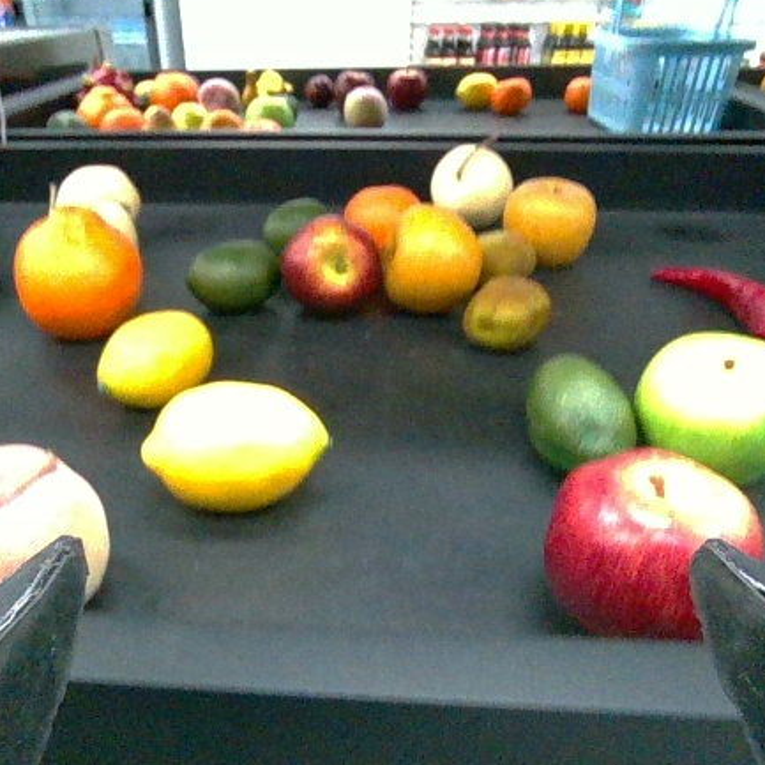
distance from camera to the avocado? 38.6 centimeters
the green apple located at <723, 403> or the rounder yellow fruit nearer to camera The green apple
I'd like to know the width of the lemon. 8.3 centimeters
Range to the red apple located at <652, 539>? 25.2 centimeters
For the log: distance between the red apple located at <652, 539> and the lemon located at <234, 444>? 19.5 centimeters
